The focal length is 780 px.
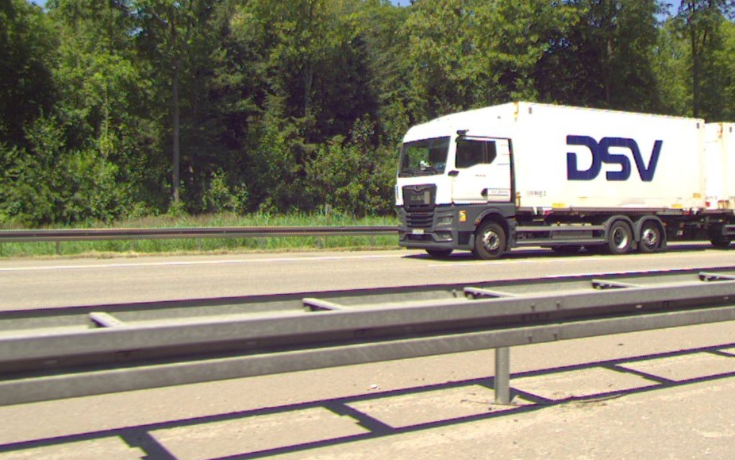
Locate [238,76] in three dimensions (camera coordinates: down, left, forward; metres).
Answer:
(-9.98, 8.79, 52.39)

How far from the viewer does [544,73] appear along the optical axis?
6524 centimetres

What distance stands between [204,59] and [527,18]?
25.0m

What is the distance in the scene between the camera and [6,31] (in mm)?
44792

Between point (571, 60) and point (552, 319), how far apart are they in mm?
63810

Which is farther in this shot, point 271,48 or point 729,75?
point 729,75

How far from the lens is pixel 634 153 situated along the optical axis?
23.1 metres

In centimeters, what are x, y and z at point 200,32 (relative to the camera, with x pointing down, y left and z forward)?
(-965, 850, 3896)

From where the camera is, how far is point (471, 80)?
68.0 metres

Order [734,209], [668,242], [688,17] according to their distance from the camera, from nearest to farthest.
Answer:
[668,242], [734,209], [688,17]

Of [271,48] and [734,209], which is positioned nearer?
[734,209]

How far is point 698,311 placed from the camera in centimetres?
596

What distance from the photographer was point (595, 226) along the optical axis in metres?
22.4

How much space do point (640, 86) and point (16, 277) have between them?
6349 centimetres

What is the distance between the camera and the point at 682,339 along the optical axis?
7556mm

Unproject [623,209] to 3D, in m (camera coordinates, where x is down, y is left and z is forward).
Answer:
(-0.65, -8.17, 25.19)

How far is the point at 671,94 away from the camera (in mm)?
73409

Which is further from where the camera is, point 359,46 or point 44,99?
point 359,46

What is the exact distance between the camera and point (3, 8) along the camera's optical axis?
40355mm

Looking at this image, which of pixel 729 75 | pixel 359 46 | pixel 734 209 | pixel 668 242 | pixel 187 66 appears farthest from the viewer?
pixel 729 75

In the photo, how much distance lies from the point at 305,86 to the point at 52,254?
30096mm

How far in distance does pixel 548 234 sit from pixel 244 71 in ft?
114

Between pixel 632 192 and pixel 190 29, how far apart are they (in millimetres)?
29748
